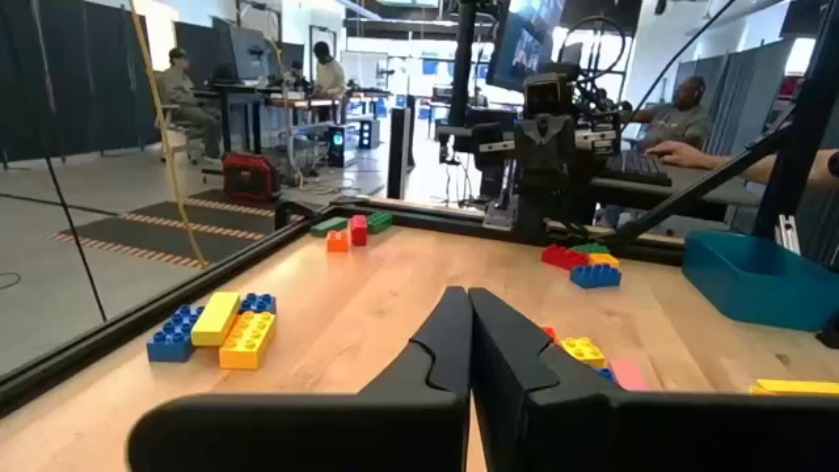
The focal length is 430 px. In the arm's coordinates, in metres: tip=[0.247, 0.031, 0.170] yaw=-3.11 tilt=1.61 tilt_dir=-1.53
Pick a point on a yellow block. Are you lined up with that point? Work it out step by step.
Yellow block: at (211, 329)
Going straight down, the gripper lands: below the image
Offset right in the image ~ -0.181 m
Offset up in the image ~ 0.220 m
Image right, in the arm's axes = (cos(yaw), sin(yaw)) = (cos(-3.11), sin(-3.11)) = (-1.000, -0.032)
Image up, in the arm's axes = (-sin(yaw), cos(yaw)) = (0.032, -1.000)
Move = offset right * image right + offset up * image up = -0.181 * (-1.000, -0.032) + 0.220 * (0.032, -1.000) = (0.188, -0.214) m
Goal = tip + move = (0.247, 0.031) + (0.188, -0.214) = (0.435, -0.183) m
Distance to move = sqrt(0.188**2 + (-0.214)**2) = 0.285 m
Lined up (within 0.02 m)? 0.285 >= 0.02, so no
